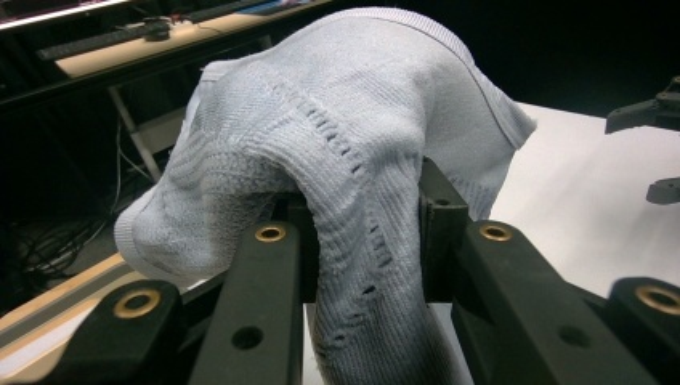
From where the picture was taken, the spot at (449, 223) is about 0.08 m away.
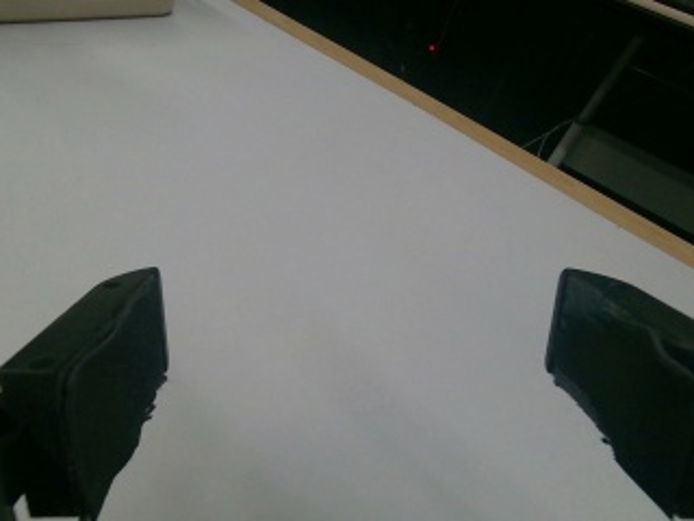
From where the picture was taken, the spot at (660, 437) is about 0.07 m away.
